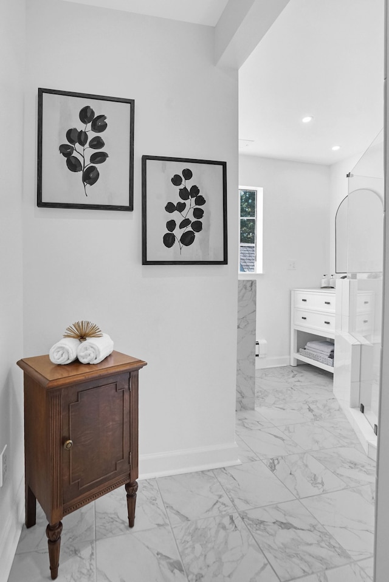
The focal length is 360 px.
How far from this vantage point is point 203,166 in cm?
202

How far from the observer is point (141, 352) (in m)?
1.98

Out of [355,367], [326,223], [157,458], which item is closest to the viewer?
[157,458]

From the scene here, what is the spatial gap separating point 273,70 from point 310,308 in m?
2.45

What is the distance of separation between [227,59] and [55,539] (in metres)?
2.37

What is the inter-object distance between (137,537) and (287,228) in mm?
3673

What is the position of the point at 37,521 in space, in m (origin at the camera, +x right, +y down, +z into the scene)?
(-0.71, 1.04, 1.62)

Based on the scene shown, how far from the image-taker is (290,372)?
13.7ft

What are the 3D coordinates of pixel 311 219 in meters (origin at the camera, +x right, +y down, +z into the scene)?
(1.47, -0.90, 4.52)

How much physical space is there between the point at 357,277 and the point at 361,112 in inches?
63.8

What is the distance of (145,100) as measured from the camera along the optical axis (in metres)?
1.93

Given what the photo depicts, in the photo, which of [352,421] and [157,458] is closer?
[157,458]

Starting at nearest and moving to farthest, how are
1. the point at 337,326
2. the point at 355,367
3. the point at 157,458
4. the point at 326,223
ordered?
the point at 157,458 → the point at 355,367 → the point at 337,326 → the point at 326,223

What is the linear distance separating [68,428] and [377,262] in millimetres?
1837

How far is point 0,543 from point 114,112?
1934 mm

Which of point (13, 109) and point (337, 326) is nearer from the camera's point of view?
point (13, 109)

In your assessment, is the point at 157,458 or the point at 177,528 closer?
the point at 177,528

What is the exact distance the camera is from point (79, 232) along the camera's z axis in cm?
185

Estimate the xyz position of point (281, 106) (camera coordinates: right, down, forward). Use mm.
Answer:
(739, -1562, 3057)

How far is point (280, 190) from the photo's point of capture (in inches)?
172

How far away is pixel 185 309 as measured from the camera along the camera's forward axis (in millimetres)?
2045

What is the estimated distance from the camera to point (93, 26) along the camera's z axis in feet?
6.07

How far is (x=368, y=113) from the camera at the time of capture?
124 inches
